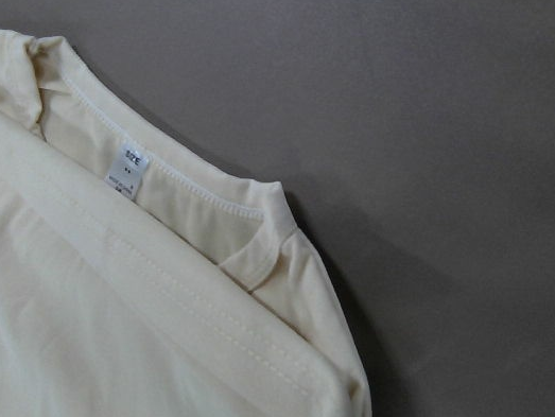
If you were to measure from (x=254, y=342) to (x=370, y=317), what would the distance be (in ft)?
0.152

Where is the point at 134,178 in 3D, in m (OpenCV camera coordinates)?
(-0.069, -0.014, 0.238)

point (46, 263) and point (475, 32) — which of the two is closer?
point (475, 32)

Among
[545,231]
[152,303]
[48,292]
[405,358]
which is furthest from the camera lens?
[48,292]

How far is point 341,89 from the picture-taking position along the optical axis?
0.191 meters

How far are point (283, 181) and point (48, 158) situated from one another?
0.428 ft

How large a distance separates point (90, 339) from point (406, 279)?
162mm

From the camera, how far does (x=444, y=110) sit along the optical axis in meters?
0.174

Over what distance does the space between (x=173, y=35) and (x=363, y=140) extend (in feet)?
0.349

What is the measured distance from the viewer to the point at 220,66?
0.217 meters

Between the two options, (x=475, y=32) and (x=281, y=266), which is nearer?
(x=475, y=32)

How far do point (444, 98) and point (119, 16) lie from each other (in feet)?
0.540

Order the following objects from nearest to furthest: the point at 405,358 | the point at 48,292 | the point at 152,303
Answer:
1. the point at 405,358
2. the point at 152,303
3. the point at 48,292

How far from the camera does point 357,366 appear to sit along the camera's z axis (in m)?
0.175

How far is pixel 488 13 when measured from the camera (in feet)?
0.543

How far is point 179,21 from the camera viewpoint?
0.226 m

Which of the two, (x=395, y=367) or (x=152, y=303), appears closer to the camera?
(x=395, y=367)

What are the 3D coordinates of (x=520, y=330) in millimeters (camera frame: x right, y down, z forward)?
(82, 41, 165)

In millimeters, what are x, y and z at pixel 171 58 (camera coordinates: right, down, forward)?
(-50, -70, 229)

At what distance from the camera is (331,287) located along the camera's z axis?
0.625ft

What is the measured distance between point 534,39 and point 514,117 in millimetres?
26

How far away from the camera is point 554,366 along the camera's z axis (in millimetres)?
161

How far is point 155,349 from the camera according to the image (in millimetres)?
232
